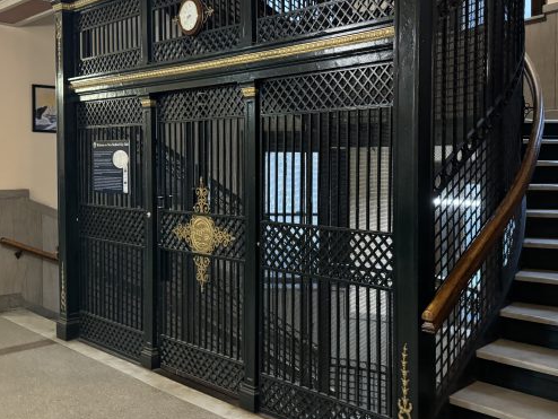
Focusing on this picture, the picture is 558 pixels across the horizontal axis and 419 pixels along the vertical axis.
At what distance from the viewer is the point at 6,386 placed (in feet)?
13.1

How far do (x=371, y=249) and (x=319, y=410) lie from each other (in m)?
0.99

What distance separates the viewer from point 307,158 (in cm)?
312

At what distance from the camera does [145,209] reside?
4.29m

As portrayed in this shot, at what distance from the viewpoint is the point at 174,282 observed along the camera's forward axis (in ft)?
13.7

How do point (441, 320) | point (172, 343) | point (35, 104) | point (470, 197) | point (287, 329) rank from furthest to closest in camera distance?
point (35, 104), point (172, 343), point (287, 329), point (470, 197), point (441, 320)

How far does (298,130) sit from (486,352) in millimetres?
1562

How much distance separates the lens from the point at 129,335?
4536mm

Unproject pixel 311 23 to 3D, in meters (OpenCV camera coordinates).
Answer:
(0.17, -1.01, 3.01)

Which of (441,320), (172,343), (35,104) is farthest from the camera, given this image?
(35,104)

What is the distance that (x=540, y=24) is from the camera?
582 centimetres

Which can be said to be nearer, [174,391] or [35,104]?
[174,391]

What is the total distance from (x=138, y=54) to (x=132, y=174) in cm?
90

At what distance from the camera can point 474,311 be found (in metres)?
2.92

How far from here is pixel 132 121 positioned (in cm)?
439

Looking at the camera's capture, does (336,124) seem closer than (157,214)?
Yes

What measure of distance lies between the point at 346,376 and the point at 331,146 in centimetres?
123

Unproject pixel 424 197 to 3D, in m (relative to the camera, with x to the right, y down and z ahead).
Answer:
(0.66, -0.06, 2.52)

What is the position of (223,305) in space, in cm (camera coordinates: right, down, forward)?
(-36, 62, 379)

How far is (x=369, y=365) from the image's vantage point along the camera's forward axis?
286 centimetres

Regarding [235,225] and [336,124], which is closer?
[336,124]

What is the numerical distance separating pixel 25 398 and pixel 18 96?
3556 mm

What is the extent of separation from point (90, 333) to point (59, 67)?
2.27 m
